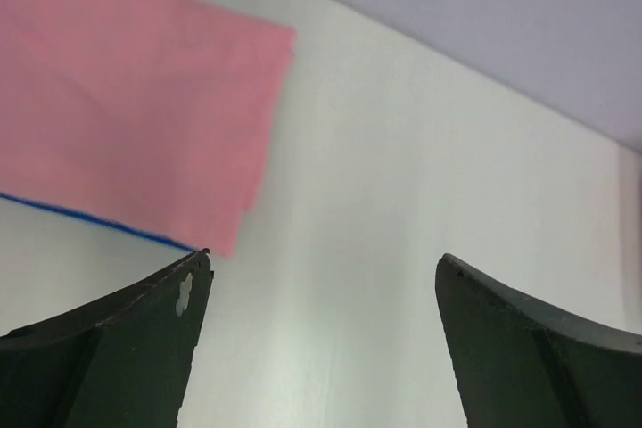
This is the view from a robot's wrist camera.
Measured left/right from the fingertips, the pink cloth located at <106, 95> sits 18 cm to the left.
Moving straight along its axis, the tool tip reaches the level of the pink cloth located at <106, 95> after 20 cm.
